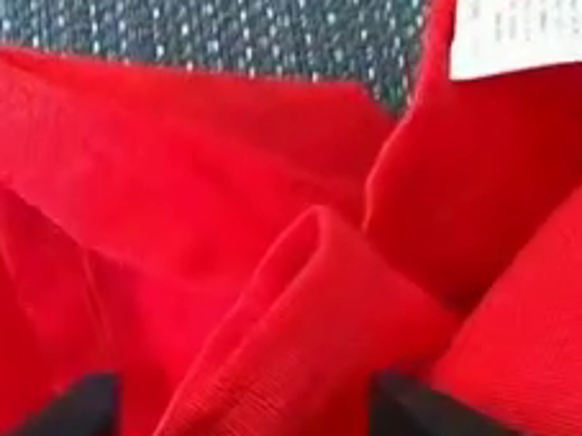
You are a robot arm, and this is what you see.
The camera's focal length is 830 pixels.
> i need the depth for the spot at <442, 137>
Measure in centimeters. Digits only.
14.1
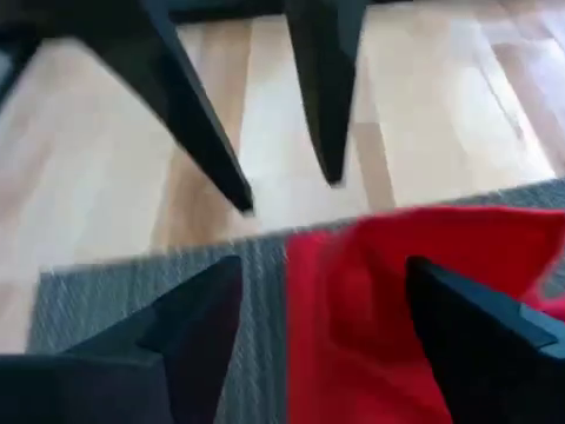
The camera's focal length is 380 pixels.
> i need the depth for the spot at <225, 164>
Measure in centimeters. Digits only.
11.6
